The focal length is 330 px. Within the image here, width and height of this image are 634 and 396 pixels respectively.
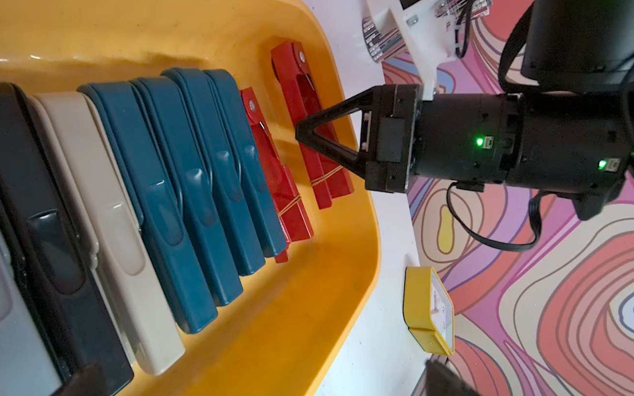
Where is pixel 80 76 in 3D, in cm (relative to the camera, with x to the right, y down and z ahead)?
(-14.1, -6.8, 17.3)

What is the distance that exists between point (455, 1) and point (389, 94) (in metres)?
0.080

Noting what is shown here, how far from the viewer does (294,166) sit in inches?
14.07

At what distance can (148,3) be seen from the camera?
17.2 cm

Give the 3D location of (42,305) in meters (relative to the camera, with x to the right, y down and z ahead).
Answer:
(-0.117, 0.043, 0.121)

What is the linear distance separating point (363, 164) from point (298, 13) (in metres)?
0.135

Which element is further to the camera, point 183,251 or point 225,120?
point 225,120

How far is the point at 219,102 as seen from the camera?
0.229 m

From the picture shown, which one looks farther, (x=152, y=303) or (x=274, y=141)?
(x=274, y=141)

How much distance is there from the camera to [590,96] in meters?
0.222

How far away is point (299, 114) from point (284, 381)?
0.206 m

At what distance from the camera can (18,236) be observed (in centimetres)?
11.6

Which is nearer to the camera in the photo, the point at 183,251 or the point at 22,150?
the point at 22,150

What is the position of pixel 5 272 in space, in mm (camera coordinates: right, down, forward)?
(-123, 28, 109)

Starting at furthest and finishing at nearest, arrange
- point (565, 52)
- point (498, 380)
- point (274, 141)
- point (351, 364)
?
point (498, 380) → point (351, 364) → point (274, 141) → point (565, 52)

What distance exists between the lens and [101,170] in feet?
0.484

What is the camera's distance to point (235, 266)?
226mm

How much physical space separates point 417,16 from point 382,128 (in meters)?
0.080

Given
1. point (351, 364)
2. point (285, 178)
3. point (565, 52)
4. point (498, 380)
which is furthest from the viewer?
point (498, 380)

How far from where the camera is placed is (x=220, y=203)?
8.55 inches

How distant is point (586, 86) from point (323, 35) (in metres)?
0.193

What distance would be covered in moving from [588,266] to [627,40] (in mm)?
551

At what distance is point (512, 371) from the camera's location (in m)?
0.698
